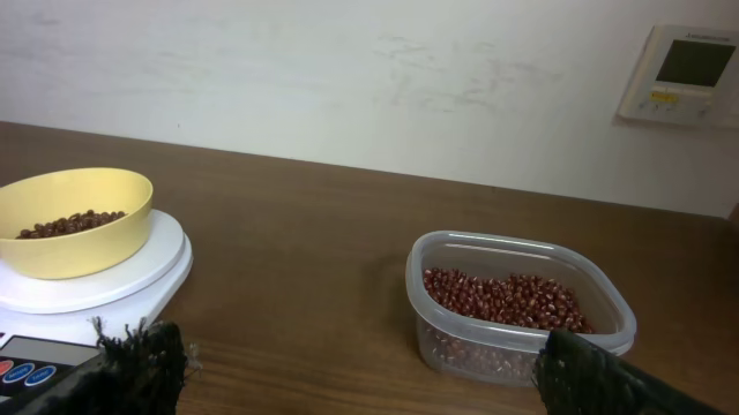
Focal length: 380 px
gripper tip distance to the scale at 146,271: 278 millimetres.
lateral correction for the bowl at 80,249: Left.
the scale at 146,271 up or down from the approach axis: Down.
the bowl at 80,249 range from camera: 270 millimetres.
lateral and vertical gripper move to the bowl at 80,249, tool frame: Left: 209 millimetres and down: 69 millimetres.
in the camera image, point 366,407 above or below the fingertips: Below.
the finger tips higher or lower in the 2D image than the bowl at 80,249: Lower.
